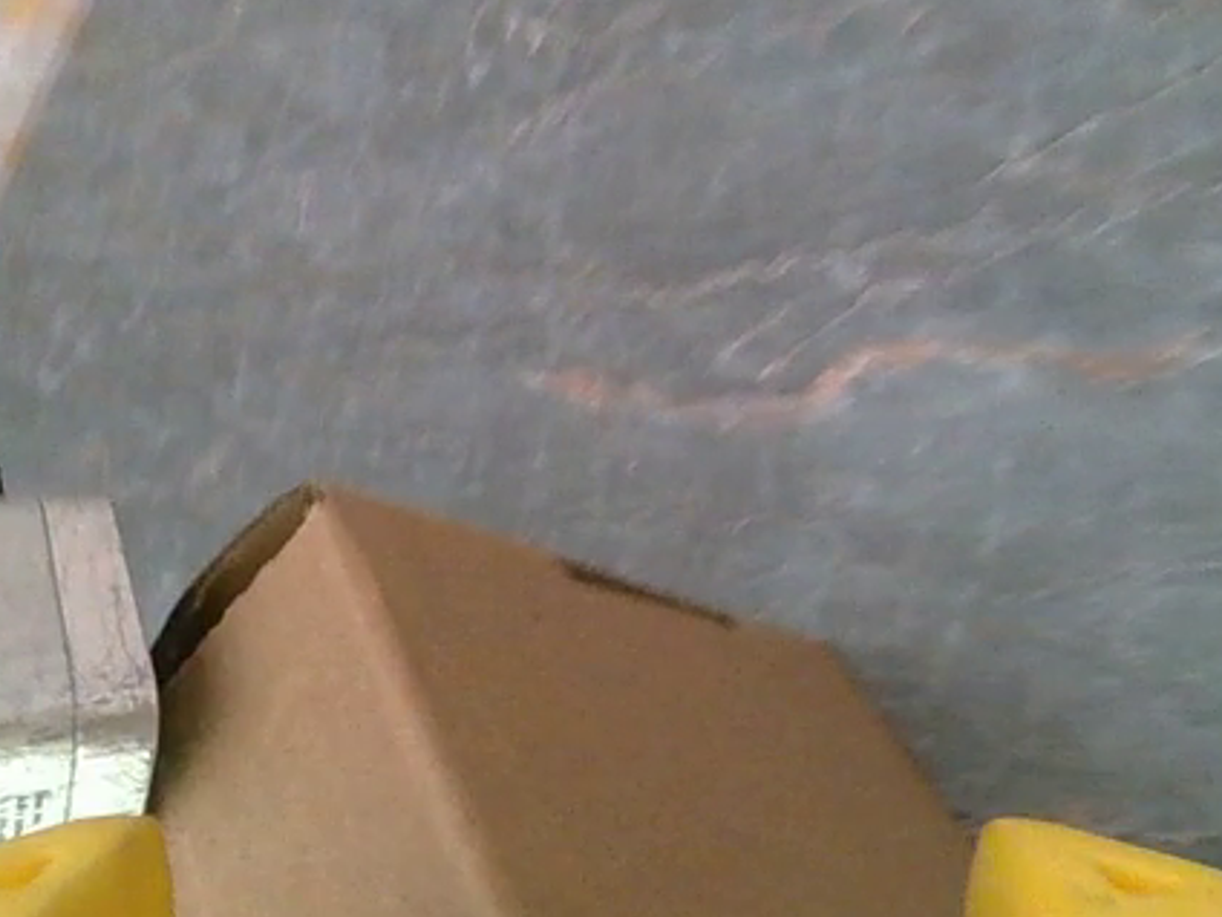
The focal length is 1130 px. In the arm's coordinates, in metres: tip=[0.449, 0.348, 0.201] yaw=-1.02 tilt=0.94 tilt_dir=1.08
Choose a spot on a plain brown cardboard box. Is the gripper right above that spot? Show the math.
Plain brown cardboard box: pixel (560, 852)
Spot straight below the gripper: (1059, 836)
Gap right in the image ≈ -0.018 m
Gap up in the image ≈ 0.002 m
Image right, in the arm's axes = (cos(yaw), sin(yaw)) = (cos(-1.02), sin(-1.02)) = (0.523, -0.852)
Image up, in the arm's axes = (-sin(yaw), cos(yaw)) = (0.852, 0.523)
Move = gap right × image right + gap up × image up = -0.018 × (0.523, -0.852) + 0.002 × (0.852, 0.523) = (-0.008, 0.016) m
New position = tip + move = (0.449, 0.348) + (-0.008, 0.016) = (0.441, 0.364) m
Distance to move = √((-0.008)² + 0.016²) = 0.018 m
Lined up (within 0.02 m)? 0.018 < 0.02, so yes
